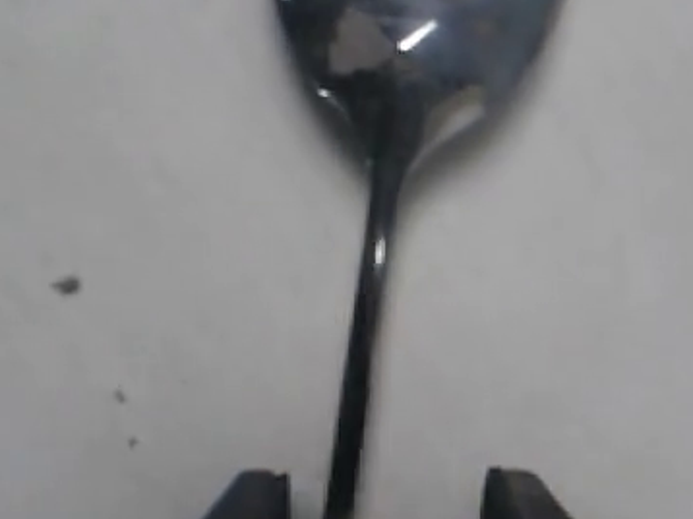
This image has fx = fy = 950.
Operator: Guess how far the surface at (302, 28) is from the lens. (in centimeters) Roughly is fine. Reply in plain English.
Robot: That's 12 centimetres.
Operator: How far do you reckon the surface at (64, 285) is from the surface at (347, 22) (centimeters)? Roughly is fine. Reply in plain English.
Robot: My estimate is 5 centimetres.
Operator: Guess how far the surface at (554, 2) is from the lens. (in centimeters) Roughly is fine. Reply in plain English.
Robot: 12 centimetres, roughly.
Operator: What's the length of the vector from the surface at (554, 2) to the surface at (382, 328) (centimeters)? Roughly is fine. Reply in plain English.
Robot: They're about 5 centimetres apart.
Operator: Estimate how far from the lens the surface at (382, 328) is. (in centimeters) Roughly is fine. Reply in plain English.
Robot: About 13 centimetres from the camera.
